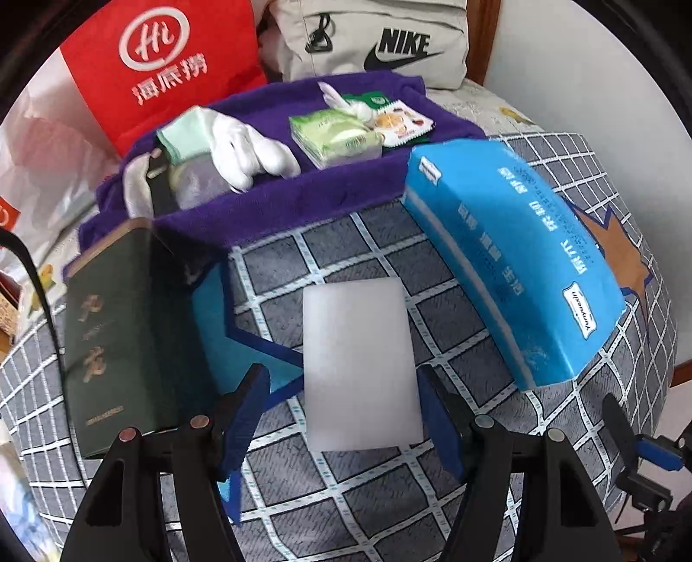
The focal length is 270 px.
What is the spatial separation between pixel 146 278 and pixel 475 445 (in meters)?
0.15

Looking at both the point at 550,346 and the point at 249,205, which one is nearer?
the point at 550,346

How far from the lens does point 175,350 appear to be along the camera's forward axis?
0.11 meters

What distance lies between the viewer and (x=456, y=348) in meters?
0.14

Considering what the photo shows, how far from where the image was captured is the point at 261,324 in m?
0.15

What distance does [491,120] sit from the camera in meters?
0.26

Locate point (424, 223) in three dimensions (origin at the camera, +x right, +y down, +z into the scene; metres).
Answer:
(0.058, -0.052, 0.170)

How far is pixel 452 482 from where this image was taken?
0.361ft

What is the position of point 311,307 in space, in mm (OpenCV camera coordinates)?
(-14, 3, 127)

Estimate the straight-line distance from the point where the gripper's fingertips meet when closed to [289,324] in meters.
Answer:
0.04

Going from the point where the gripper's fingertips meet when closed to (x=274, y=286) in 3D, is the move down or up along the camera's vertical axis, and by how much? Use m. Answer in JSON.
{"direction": "up", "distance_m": 0.043}

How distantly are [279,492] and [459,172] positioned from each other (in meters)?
0.20

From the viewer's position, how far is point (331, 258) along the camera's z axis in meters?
0.17

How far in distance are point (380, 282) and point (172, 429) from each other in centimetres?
11.6

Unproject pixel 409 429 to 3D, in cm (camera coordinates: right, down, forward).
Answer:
(3.0, 5.5, 10.1)

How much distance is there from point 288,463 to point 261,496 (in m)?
0.03

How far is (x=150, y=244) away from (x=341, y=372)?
122mm

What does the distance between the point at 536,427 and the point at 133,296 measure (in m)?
0.24

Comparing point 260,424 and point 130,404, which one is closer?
point 130,404

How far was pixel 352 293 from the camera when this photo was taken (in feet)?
0.42

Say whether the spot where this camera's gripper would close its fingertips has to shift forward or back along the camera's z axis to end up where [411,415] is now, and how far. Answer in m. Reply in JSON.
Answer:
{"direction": "back", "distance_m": 0.027}

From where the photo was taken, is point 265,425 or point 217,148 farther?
point 217,148

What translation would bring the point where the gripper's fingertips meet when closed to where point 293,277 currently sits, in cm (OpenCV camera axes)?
(-2.9, -4.9, 3.3)

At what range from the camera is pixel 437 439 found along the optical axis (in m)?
0.08

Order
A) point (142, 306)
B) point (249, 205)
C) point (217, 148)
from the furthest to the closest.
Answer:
point (217, 148), point (249, 205), point (142, 306)

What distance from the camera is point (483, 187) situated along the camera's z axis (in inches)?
4.75

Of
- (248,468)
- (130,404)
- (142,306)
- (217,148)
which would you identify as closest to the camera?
(130,404)
